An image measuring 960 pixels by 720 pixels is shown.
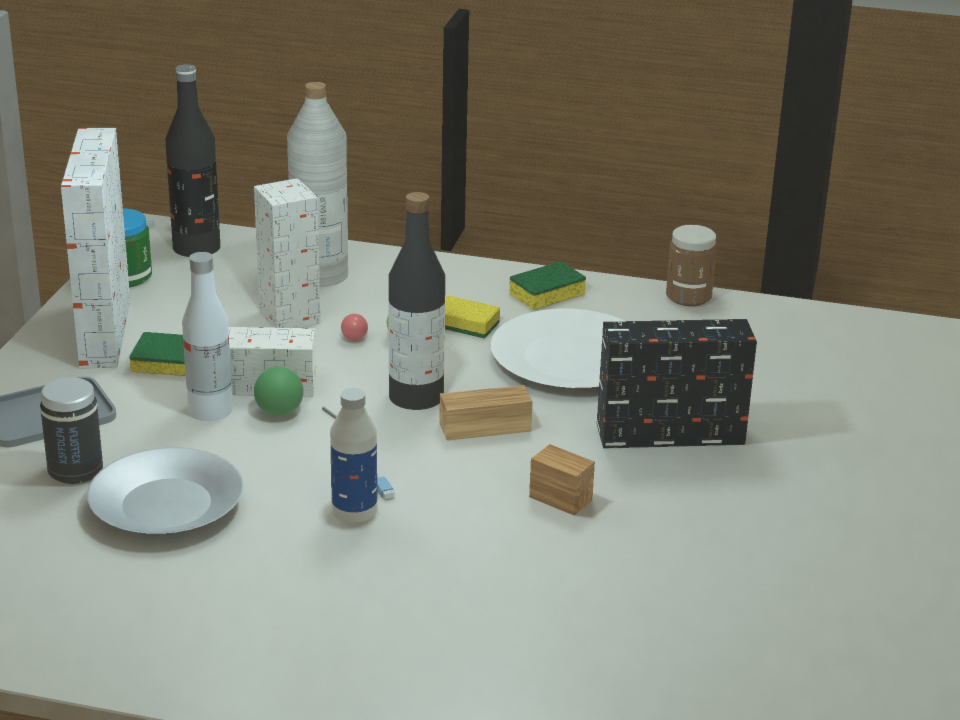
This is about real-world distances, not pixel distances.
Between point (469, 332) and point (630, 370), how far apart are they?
0.382m

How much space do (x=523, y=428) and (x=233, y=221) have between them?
276.5 centimetres

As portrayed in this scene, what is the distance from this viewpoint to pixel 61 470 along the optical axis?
2.256 meters

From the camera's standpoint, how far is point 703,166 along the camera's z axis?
17.810ft

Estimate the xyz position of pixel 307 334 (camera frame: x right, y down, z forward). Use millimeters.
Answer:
(-237, -35, 2470)

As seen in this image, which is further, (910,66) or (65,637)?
(910,66)

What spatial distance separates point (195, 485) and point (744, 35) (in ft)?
15.072

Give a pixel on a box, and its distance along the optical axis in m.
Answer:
(96,246), 2.432 m

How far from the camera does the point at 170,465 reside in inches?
90.23

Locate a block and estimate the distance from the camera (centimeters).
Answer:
[485, 412], 237.3 centimeters

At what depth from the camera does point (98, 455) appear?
7.459ft

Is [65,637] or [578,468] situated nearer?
[65,637]

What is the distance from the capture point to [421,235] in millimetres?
2343

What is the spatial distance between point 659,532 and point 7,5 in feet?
16.430

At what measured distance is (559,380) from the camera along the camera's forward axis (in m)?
2.506

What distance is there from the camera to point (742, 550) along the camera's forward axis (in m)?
2.180

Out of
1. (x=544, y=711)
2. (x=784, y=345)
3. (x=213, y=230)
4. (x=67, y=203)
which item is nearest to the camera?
(x=544, y=711)

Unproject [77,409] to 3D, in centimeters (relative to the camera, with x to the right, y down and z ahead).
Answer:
(-49.8, 6.1, 221.9)

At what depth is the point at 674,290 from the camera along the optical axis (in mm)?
2721
